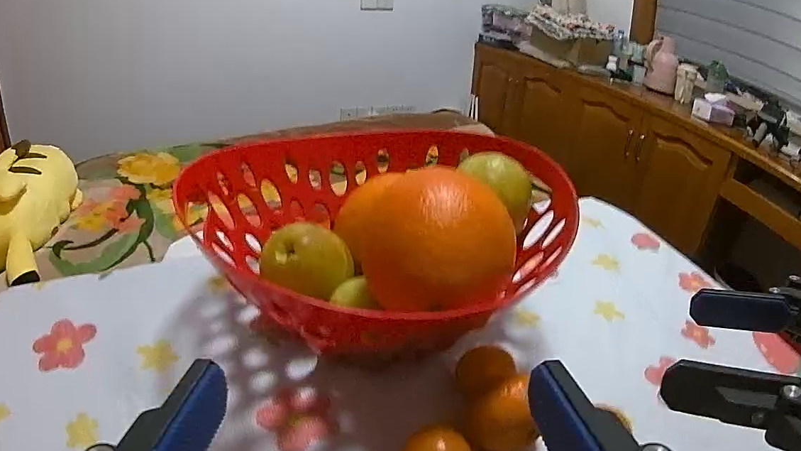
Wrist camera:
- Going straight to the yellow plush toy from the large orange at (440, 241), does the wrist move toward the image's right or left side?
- left
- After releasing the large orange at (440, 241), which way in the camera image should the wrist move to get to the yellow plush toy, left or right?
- left
